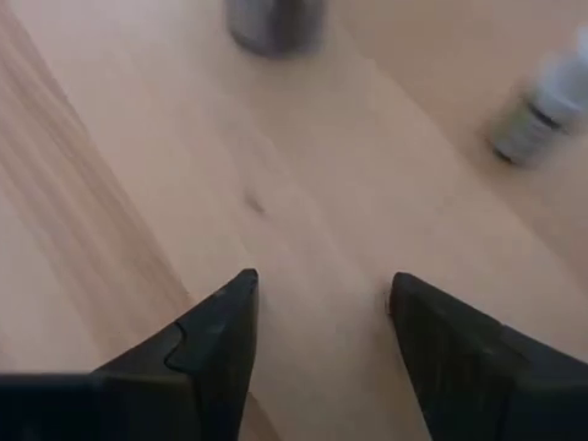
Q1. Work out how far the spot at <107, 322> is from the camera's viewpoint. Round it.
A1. 10 centimetres

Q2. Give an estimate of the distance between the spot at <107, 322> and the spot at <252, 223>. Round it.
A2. 4 centimetres

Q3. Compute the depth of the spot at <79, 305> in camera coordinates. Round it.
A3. 10 centimetres

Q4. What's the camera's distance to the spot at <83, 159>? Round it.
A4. 11 centimetres

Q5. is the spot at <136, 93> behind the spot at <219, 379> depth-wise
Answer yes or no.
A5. yes

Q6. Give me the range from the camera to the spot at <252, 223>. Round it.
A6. 11 centimetres

